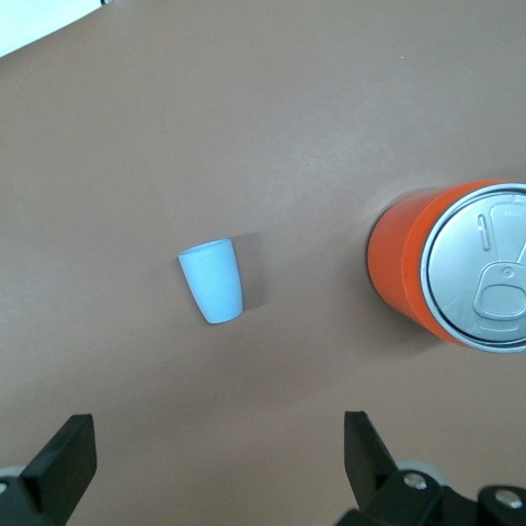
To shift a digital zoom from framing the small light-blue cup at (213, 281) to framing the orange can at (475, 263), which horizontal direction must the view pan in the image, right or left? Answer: Right.
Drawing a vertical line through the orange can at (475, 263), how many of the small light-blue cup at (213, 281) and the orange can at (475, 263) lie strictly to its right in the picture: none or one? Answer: None.
